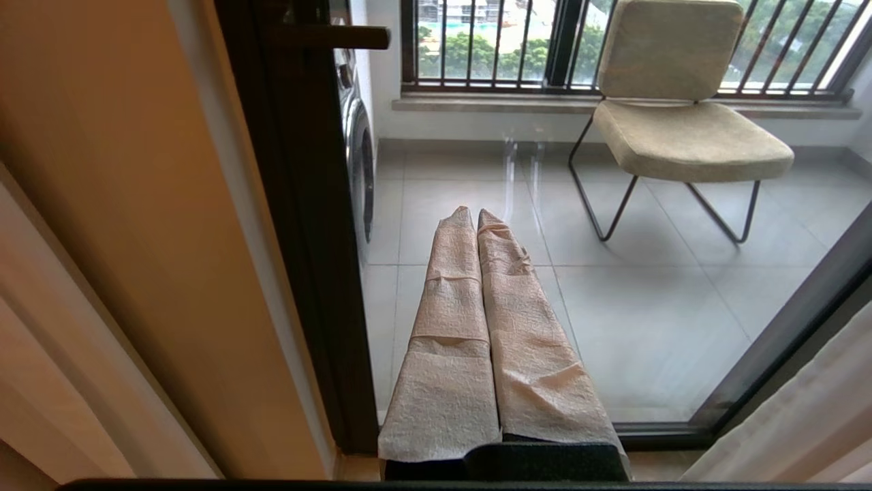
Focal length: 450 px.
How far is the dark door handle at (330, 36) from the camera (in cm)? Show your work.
Real size ≈ 11.5 cm
Endpoints: (266, 35), (391, 38)
Size in pixels = √((391 - 266)² + (38 - 35)²) = 125 px
Distance from the camera = focal length · real size / size in pixels = 450 · 11.5 / 125 = 41.4 cm
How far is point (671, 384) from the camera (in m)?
1.288
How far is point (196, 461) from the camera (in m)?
0.724
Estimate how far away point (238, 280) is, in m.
0.559
